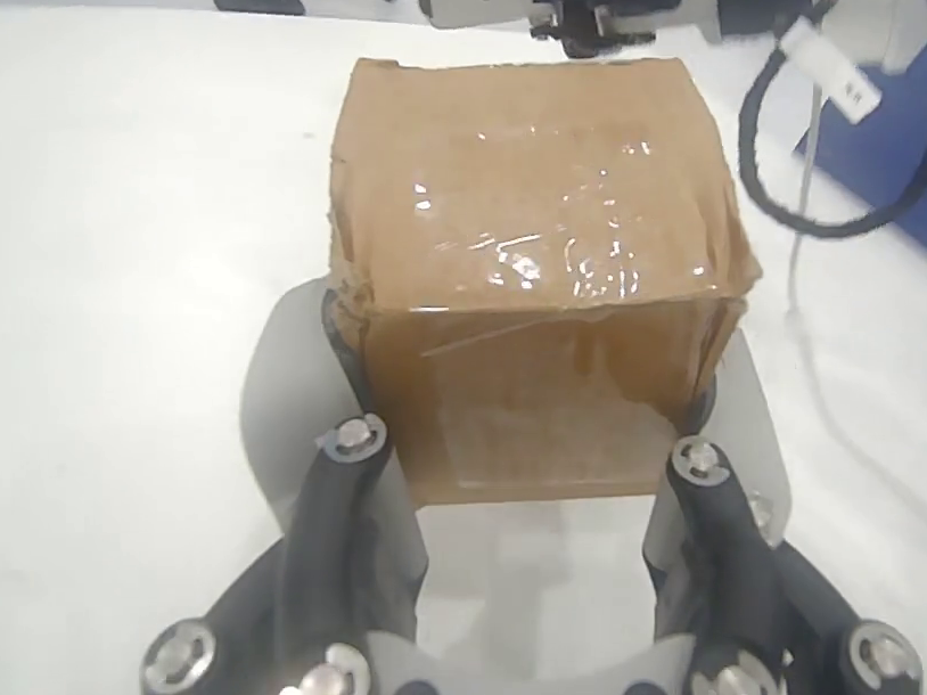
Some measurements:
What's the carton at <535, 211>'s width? 7.5 cm
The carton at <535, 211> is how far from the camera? 9.9 cm
